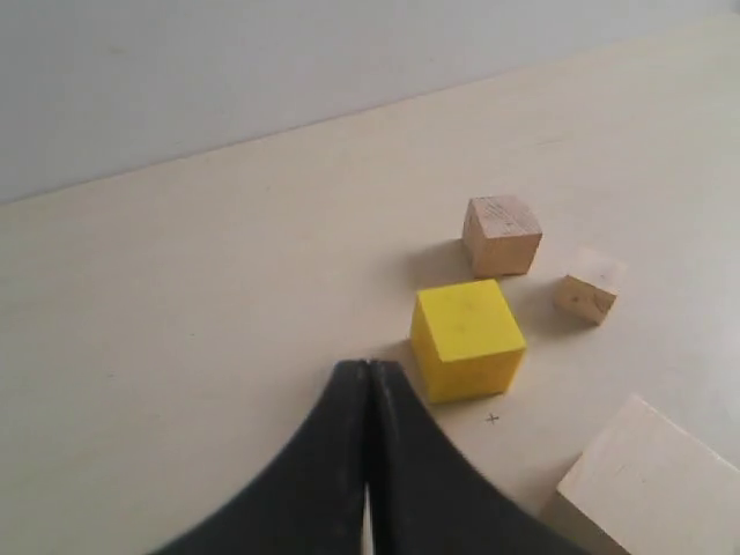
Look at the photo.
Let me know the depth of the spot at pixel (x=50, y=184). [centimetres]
The spot at pixel (x=50, y=184) sits about 53.7 centimetres away.
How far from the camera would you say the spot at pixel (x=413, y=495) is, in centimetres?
It's 7.0 centimetres away.
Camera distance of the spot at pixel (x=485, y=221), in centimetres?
It's 47.3 centimetres away.
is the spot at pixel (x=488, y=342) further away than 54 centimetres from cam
no
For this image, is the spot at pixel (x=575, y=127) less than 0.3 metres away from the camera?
no
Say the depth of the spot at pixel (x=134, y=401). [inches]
16.0 inches or so.
